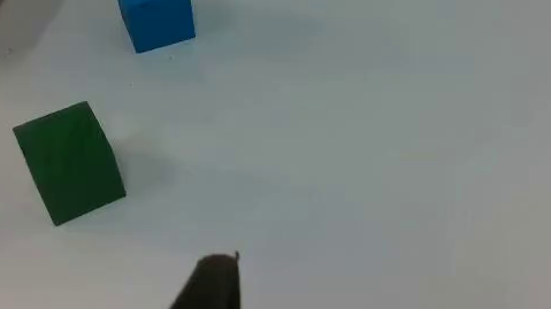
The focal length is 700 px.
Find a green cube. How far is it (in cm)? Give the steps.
Pixel: (70, 160)
Endpoints: (51, 114), (92, 209)
Apparent size = sqrt((92 - 51)^2 + (209 - 114)^2) = 103 px
Physical size: about 6.7 cm
Distance from the camera = focal length * physical size / apparent size = 700 * 6.7 / 103 = 45.5 cm
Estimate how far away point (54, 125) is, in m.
0.442
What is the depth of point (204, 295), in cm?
9.9
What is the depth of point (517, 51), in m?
0.554
